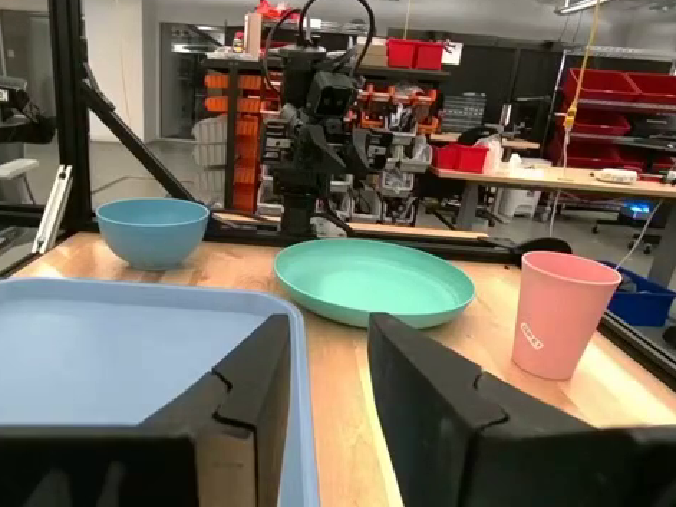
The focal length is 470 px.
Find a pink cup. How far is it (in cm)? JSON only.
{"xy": [569, 286], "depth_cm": 40.1}
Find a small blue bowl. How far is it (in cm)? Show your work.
Location: (151, 242)
Edge pixels: (102, 234), (203, 234)
Size in pixels = 203 - 102 = 101 px
Physical size ≈ 12.7 cm
Depth = focal length × physical size / size in pixels = 470 × 12.7 / 101 = 59.1 cm
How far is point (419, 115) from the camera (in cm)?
209.1
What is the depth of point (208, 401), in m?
0.06
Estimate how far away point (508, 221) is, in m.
3.35
